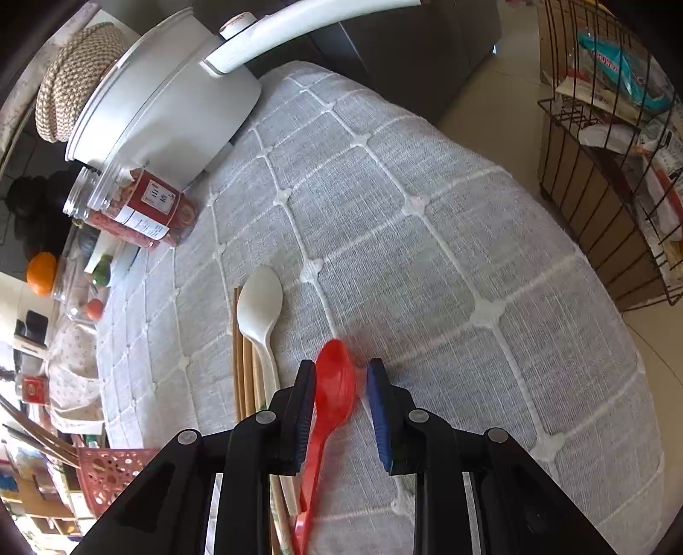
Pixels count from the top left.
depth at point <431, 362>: 114 millimetres
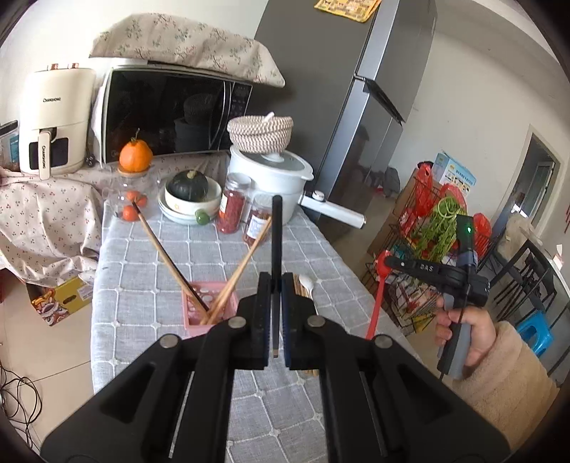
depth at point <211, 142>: 645 millimetres
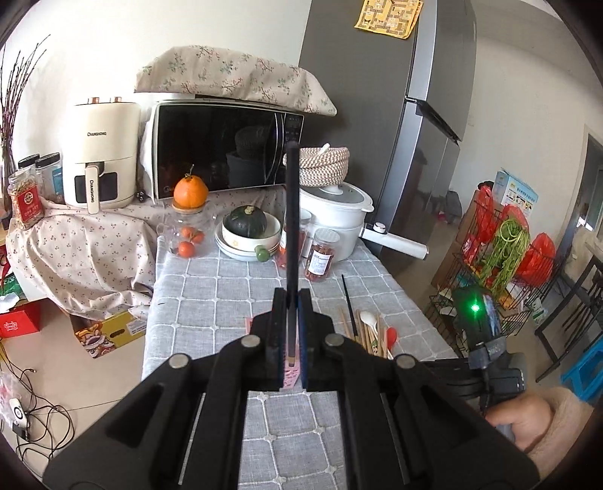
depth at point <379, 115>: 649 millimetres
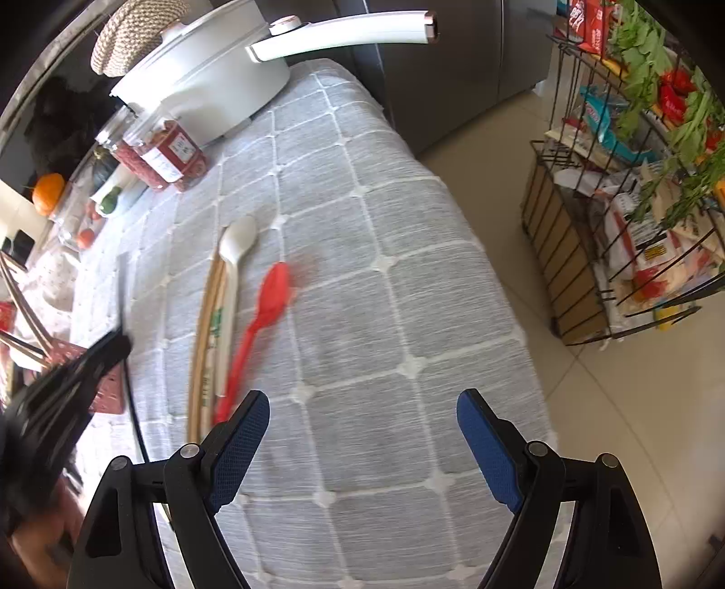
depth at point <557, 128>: 236 millimetres
